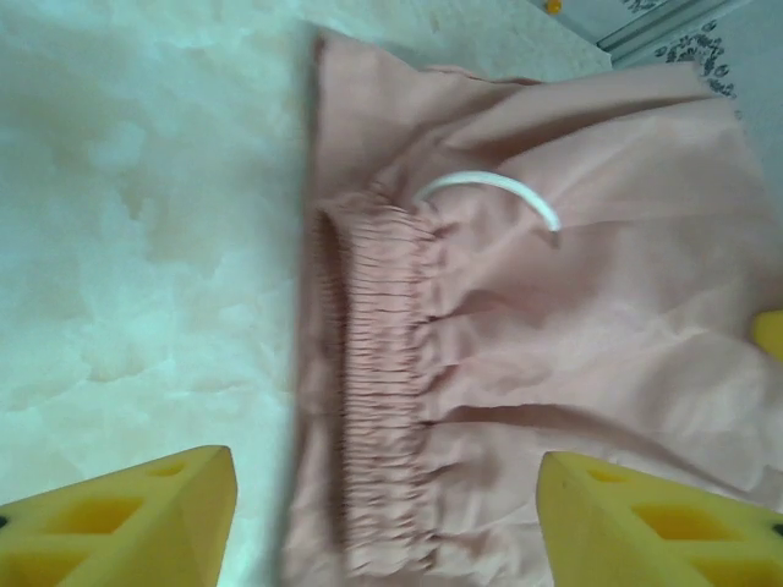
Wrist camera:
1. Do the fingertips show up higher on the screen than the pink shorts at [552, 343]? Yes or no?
No.
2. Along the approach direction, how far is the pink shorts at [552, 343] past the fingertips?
The pink shorts at [552, 343]: 5 in.
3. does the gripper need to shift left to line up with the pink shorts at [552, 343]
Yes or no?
No
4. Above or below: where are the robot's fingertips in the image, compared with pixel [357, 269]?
In the image, the robot's fingertips are below pixel [357, 269].
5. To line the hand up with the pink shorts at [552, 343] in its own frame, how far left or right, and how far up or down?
You'd move 3 in right and 2 in down.
